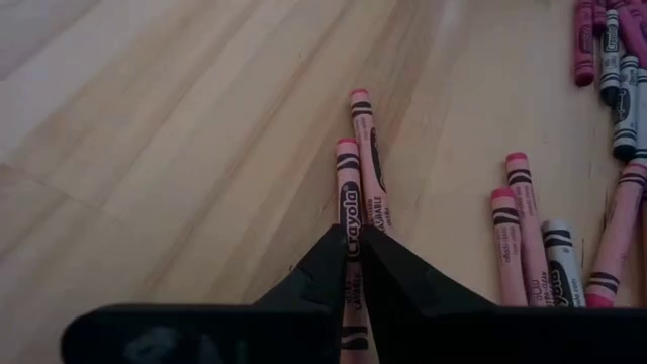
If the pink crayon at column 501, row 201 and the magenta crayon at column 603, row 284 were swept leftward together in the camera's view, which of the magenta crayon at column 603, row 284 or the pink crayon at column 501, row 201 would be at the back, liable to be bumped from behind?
the magenta crayon

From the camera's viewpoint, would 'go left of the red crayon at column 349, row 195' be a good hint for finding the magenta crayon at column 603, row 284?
no

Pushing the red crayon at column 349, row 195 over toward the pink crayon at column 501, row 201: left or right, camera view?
right

